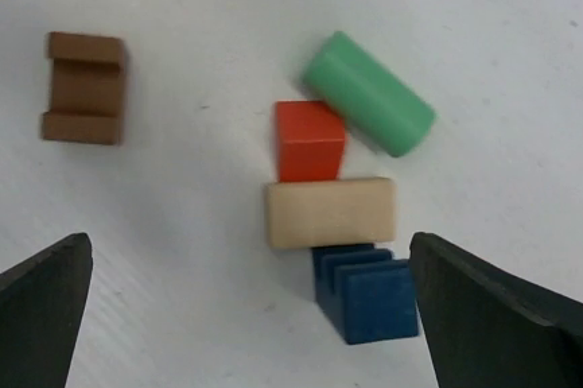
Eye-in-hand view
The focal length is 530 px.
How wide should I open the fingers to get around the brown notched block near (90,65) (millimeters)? A gripper closing on the brown notched block near (90,65) needs an opening of about 29 millimeters.
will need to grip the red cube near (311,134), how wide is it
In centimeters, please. In reality, the red cube near (311,134) is 3.0 centimeters wide.
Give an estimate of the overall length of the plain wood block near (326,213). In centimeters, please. The object referred to as the plain wood block near (326,213) is roughly 6.0 centimeters long.
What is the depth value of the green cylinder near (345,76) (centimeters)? The camera sees the green cylinder near (345,76) at a depth of 22.7 centimeters.
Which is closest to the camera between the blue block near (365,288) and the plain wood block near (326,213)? The nearer to the camera, of the blue block near (365,288) and the plain wood block near (326,213), is the blue block.
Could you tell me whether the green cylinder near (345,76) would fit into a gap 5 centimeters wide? yes
